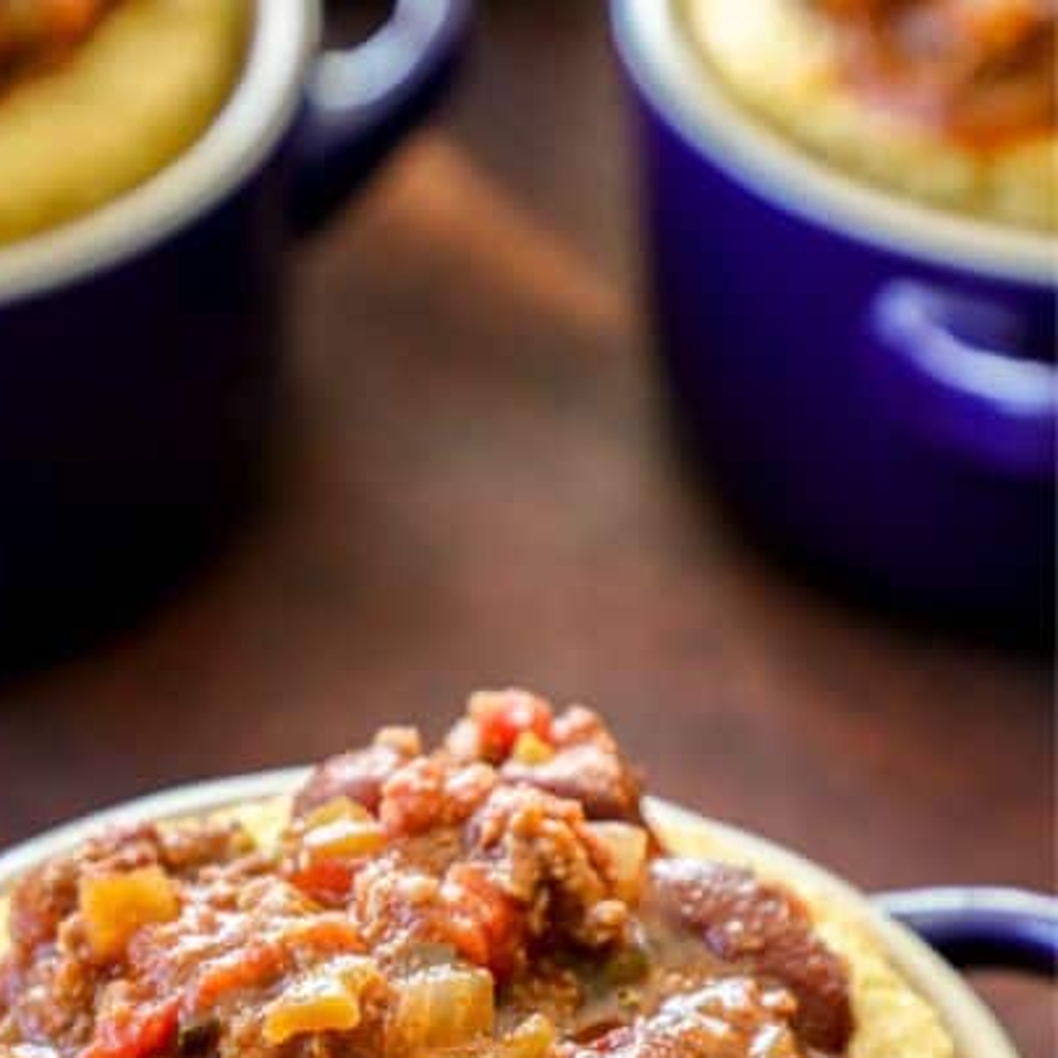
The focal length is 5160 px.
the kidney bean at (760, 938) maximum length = 20 mm.
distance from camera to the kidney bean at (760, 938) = 404 mm.
